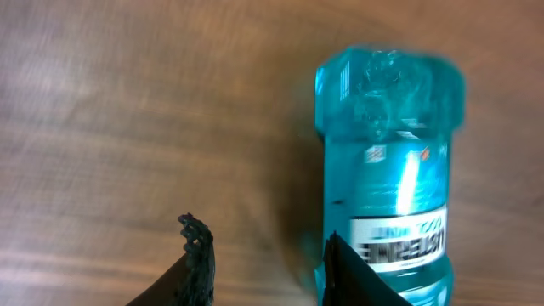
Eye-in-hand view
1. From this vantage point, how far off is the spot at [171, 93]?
12.2 centimeters
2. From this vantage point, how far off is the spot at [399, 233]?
11.4 centimeters
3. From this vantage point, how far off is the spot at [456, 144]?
17.1 centimeters
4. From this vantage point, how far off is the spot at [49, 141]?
11.1 centimeters
